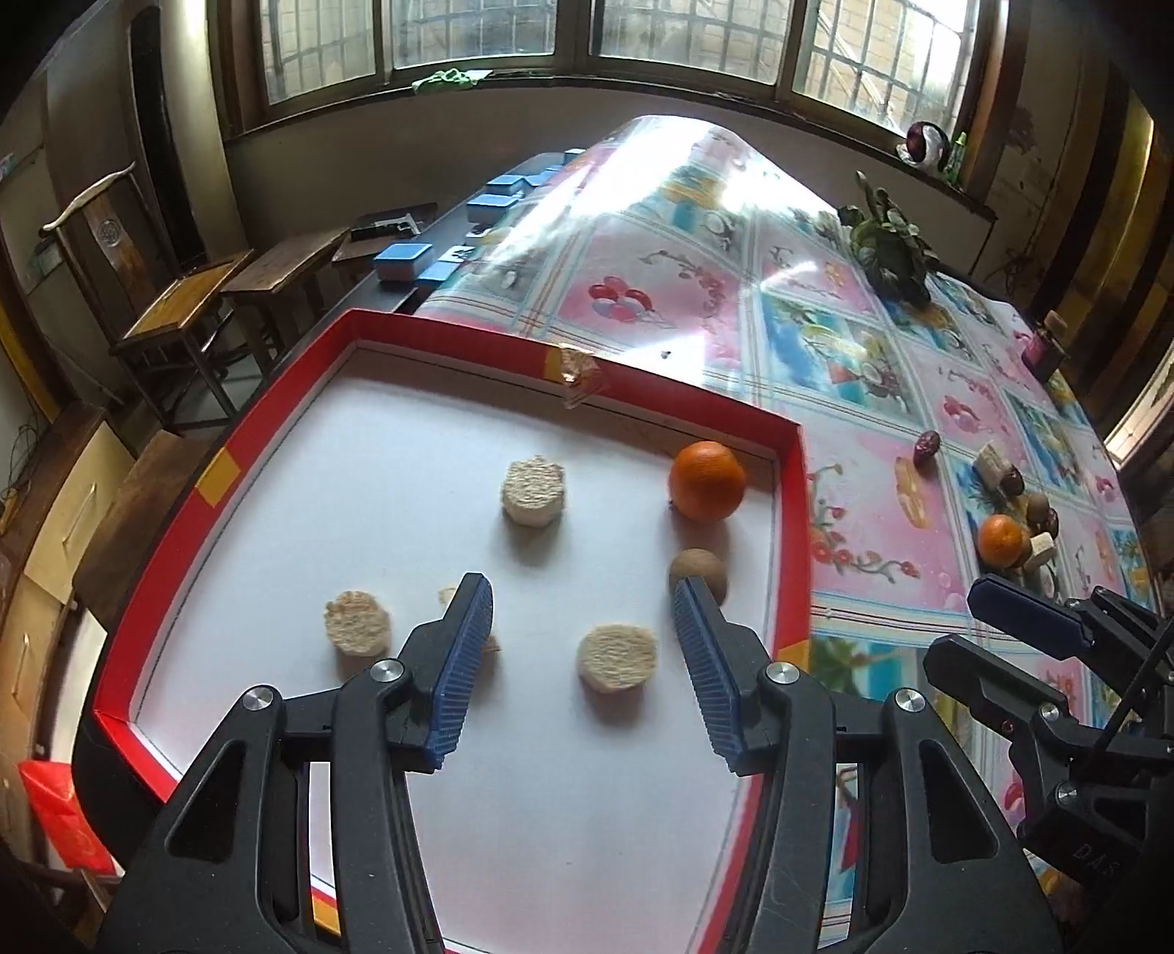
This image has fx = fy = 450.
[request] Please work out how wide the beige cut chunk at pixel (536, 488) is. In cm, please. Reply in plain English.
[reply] A grasp on the beige cut chunk at pixel (536, 488) requires a jaw opening of about 2.5 cm.
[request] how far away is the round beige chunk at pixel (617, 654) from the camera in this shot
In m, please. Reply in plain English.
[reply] From where the picture was taken, the round beige chunk at pixel (617, 654) is about 0.148 m away.
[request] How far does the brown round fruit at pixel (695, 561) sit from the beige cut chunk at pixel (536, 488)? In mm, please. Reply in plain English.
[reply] Straight-line distance, the beige cut chunk at pixel (536, 488) to the brown round fruit at pixel (695, 561): 68 mm.
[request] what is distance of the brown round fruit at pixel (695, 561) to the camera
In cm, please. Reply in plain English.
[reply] The brown round fruit at pixel (695, 561) is at a depth of 16.7 cm.
